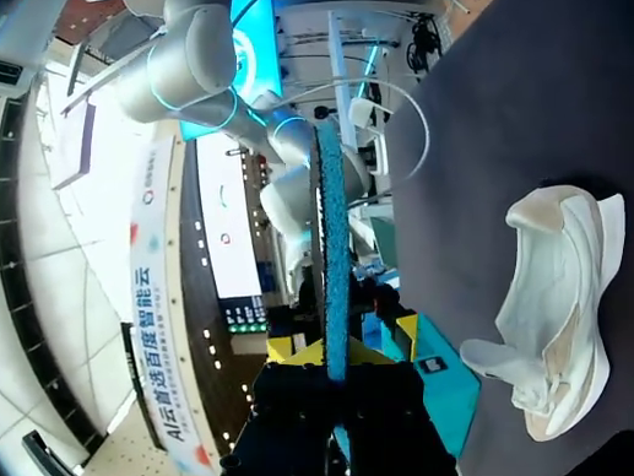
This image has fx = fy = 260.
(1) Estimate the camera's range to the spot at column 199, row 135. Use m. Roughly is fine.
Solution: Estimated at 1.33 metres.
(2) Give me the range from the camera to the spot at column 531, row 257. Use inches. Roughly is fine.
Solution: Close to 7 inches.
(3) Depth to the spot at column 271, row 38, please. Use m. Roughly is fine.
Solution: Close to 1.12 metres.
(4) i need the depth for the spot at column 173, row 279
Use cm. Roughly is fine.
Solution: 663 centimetres.
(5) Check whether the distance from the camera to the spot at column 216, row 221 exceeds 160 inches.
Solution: yes
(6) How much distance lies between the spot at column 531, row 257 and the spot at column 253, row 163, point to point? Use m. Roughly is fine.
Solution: It comes to 7.71 metres.
